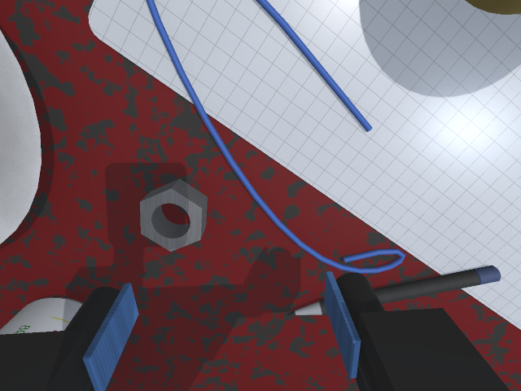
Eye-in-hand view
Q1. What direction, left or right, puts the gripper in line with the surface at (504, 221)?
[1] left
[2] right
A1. 2

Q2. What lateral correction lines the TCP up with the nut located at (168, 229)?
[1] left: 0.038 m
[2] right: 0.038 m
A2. 1

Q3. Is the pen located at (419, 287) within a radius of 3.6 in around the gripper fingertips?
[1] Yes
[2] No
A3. 2

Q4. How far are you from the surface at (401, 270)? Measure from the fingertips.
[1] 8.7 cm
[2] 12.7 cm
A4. 2

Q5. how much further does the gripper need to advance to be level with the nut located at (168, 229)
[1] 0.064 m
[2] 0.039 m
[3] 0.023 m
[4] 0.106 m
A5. 1

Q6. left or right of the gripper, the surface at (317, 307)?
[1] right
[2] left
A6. 1

